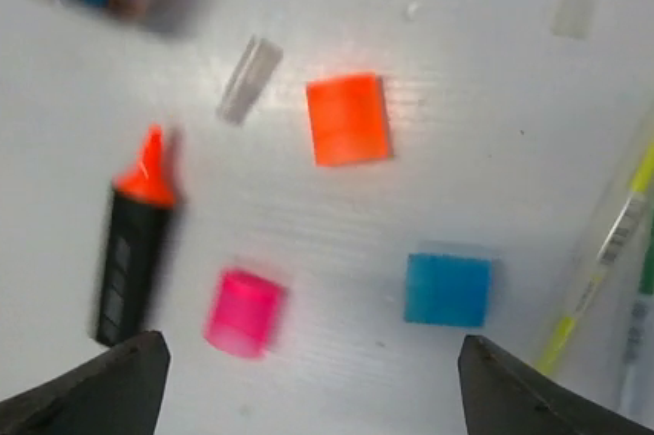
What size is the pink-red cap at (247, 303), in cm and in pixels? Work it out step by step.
Physical size ≈ 3.4 cm
Endpoints: (232, 355), (256, 275)
Size in pixels = √((256 − 232)² + (355 − 275)²) = 84 px
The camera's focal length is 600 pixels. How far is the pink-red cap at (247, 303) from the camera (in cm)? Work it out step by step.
Distance = focal length × physical size ÷ size in pixels = 600 × 3.4 ÷ 84 = 24.3 cm
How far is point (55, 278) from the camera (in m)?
0.278
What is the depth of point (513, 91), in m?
0.211
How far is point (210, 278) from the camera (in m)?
0.258
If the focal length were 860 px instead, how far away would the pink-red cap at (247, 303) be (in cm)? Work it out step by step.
Distance = focal length × physical size ÷ size in pixels = 860 × 3.4 ÷ 84 = 34.8 cm
